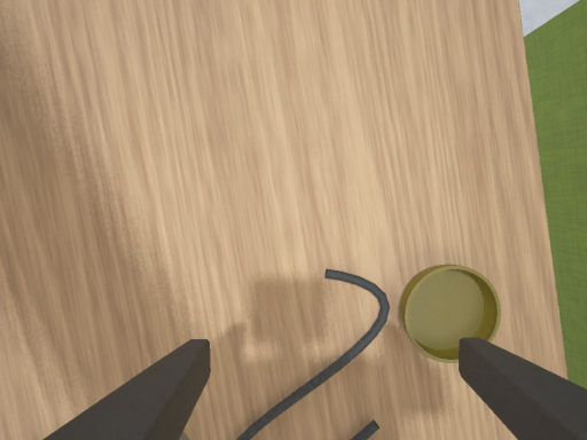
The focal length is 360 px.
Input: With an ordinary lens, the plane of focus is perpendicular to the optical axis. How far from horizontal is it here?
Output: 5 deg
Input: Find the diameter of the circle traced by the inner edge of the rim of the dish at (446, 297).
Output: 5 cm
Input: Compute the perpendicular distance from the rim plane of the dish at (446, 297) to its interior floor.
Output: 1 cm
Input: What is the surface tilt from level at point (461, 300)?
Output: 0 deg
